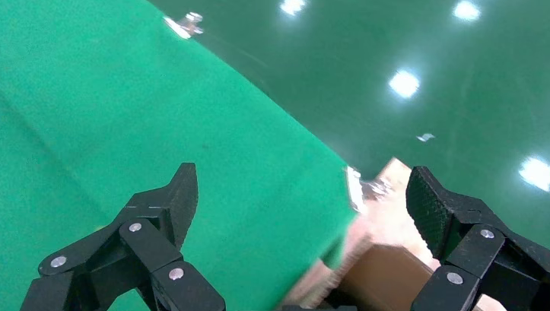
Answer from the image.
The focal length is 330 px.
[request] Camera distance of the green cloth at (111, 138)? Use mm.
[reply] roughly 511 millimeters
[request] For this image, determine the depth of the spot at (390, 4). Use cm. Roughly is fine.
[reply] roughly 61 centimeters
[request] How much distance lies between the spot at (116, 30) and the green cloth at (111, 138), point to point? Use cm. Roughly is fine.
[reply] roughly 22 centimeters
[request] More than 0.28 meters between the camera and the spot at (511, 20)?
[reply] yes
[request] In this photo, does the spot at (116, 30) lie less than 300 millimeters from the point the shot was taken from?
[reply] no
